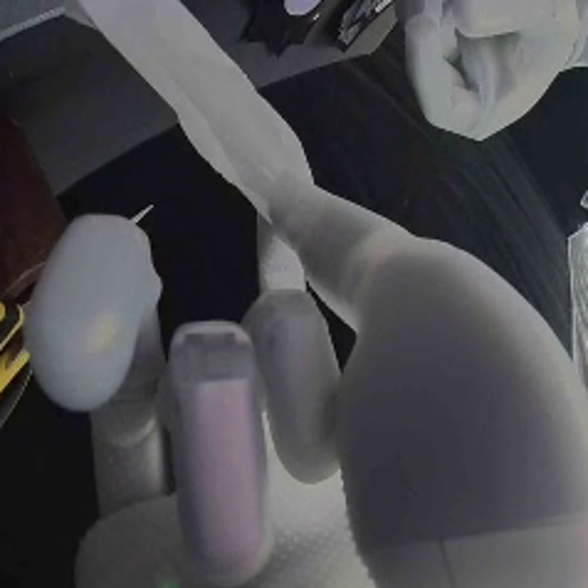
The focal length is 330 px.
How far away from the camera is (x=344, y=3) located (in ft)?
1.352

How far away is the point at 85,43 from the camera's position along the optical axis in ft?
0.609

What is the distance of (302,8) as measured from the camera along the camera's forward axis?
13.59 inches

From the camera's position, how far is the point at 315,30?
42.2 centimetres

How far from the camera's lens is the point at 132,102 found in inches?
10.60

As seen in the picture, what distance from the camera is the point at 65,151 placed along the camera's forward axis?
243mm

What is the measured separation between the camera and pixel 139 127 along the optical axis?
30.4cm
